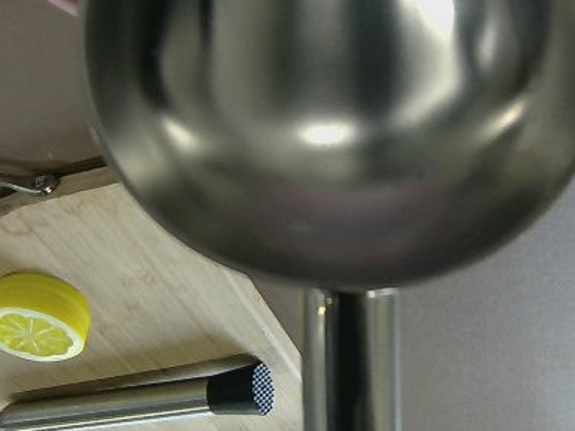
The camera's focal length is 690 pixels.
Tell me how far into the scene pixel <248, 2> sits, measured from the camera. Roughly is fine.
100 mm
Which is closer to the camera if you compare pixel <290, 90> and pixel <299, 307>?
Pixel <290, 90>
Quick sanity check: pixel <424, 43> more than 200 mm out from the camera?
No
is the camera less than 71 mm away from pixel <197, 131>
No
How distant is pixel <299, 307> from pixel <248, 2>? Roughly is fine.
338 mm
Give me the range from the camera to pixel <465, 105>. Roughly is fine.
106 mm
distance from camera to pixel <505, 41>? Roughly is fine.
107 mm
What's the 3D distance pixel <465, 105> to pixel <424, 43>? Roughly is fine.
12 mm
